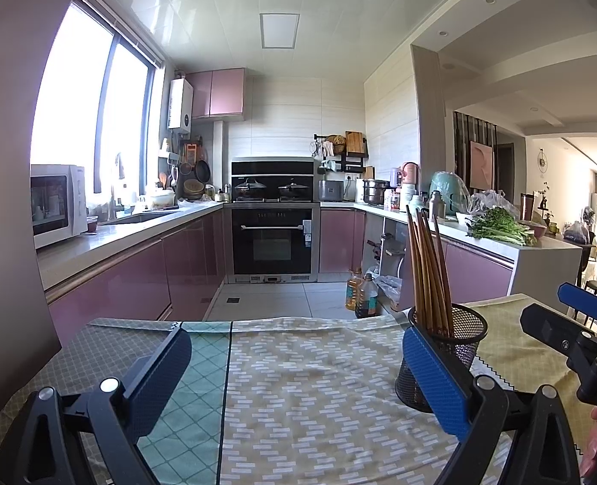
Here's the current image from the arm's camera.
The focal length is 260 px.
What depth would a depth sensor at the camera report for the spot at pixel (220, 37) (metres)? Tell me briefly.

Maybe 1.68 meters.

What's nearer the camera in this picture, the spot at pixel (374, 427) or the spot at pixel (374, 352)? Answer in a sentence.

The spot at pixel (374, 427) is in front.

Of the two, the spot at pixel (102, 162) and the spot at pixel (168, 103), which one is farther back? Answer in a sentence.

The spot at pixel (168, 103) is the farther one.

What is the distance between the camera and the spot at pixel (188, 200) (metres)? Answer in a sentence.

The depth is 2.54 meters.

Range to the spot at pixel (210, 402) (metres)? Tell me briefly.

0.23 meters.

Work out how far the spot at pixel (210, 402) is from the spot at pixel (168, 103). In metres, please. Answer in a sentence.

It's about 2.63 meters.

